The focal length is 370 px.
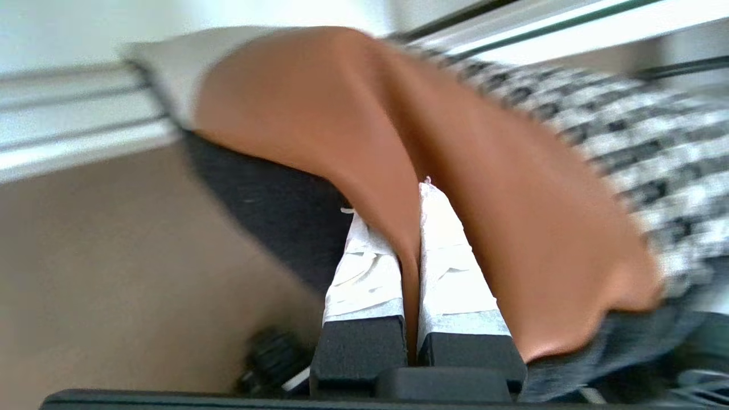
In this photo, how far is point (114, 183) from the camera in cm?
53.1

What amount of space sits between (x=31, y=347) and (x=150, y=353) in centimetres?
14.4

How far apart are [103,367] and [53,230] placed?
0.21m

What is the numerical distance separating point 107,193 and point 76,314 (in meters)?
0.17

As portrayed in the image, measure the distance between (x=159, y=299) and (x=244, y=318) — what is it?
0.15 m

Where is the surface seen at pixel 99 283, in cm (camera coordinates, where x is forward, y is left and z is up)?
(52.9, 38.6, -11.0)

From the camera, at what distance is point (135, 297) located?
0.55 metres

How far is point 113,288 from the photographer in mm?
535

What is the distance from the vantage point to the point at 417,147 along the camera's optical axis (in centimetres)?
14.9

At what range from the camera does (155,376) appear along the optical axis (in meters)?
0.58

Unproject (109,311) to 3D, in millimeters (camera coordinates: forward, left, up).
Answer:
(532, 374, -151)

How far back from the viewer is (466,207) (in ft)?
0.47

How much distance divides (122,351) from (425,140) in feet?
1.99

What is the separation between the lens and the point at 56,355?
50.1cm

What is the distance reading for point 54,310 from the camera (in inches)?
19.78

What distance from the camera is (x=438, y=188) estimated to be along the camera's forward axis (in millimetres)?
147

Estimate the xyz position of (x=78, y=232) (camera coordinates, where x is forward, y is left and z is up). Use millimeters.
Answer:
(506, 399, -35)
